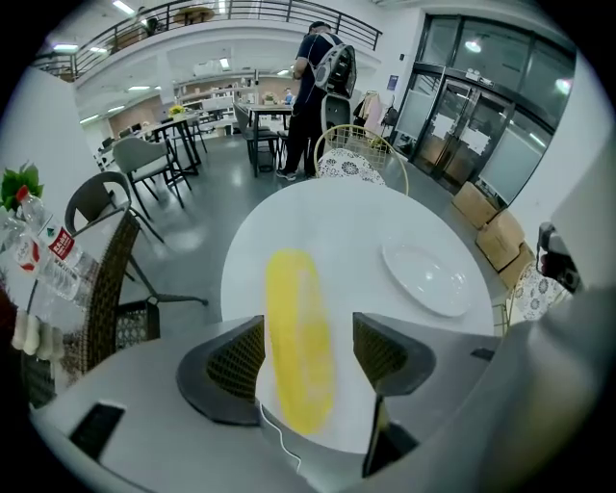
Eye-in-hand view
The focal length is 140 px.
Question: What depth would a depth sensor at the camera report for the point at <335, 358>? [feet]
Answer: 0.4ft.

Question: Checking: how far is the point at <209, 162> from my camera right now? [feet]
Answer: 6.0ft.

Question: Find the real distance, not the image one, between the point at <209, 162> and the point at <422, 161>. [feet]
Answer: 15.7ft.

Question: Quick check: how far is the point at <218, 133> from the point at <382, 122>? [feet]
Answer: 14.1ft.

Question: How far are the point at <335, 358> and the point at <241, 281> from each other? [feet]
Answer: 0.4ft.

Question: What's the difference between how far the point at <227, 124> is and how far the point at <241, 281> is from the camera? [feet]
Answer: 8.4ft.

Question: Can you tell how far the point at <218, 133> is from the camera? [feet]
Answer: 9.3ft.

